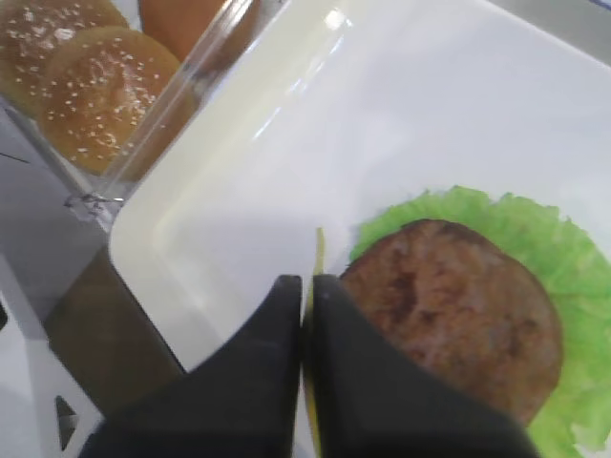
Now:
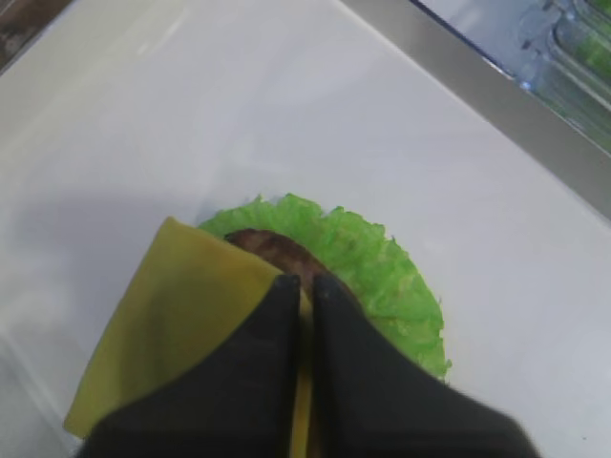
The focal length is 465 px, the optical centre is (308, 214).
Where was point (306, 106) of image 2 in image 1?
[461, 103]
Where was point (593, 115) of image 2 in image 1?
out of view
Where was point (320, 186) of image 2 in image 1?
[481, 176]
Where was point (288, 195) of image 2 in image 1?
[455, 187]
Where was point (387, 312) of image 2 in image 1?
[567, 290]
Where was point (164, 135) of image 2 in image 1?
[331, 146]
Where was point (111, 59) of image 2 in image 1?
[280, 87]
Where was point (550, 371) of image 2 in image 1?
out of view
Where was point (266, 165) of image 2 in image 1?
[426, 162]
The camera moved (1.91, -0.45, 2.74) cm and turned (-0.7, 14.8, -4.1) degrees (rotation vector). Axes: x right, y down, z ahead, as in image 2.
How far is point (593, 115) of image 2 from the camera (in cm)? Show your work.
Same point in image 1: out of view, so can't triangulate
Depth ≈ 17.2 cm
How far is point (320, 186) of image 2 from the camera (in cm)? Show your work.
Same point in image 1: (481, 176)
Lens distortion: small
Corrected for the turn = (481, 176) rotated by (0.7, -14.8, 4.1) degrees = (356, 180)
Shift in x = 356 - 320 = 36 px
Pixels from centre = 356 - 308 = 48 px
Depth = (focal length · move right - pixels from centre · move ahead) / shift = (465 · 1.91 - 48 · 2.74) / 36 = (888.15 - 131.52) / 36 = 756.63 / 36 = 21.0 cm
